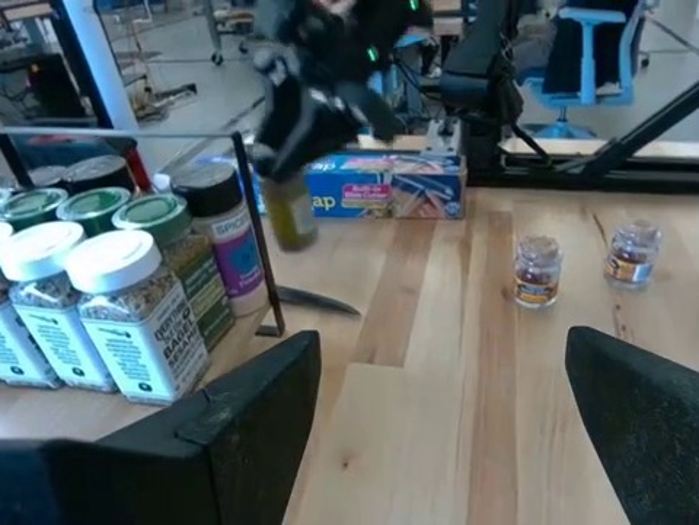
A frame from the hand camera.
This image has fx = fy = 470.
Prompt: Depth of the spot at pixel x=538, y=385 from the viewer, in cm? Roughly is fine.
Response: About 34 centimeters.

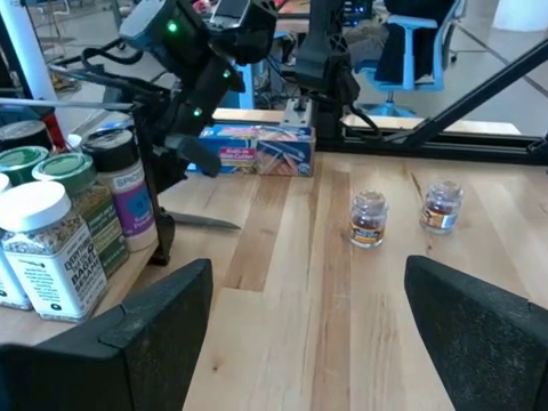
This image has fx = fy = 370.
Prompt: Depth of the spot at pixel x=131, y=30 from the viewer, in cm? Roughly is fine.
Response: About 36 centimeters.

